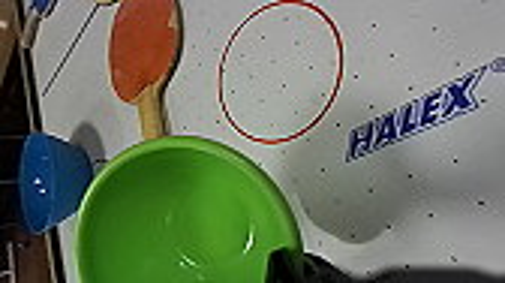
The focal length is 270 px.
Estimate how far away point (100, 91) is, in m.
0.446
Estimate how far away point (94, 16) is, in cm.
46.4
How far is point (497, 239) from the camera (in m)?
0.145
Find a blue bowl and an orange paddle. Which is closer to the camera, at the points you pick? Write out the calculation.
Blue bowl: at (46, 182), depth ≈ 48.1 cm
Orange paddle: at (142, 52), depth ≈ 35.3 cm
Depths: 35.3 < 48.1
Answer: orange paddle
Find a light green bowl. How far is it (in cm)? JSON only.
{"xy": [181, 218], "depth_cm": 15.4}
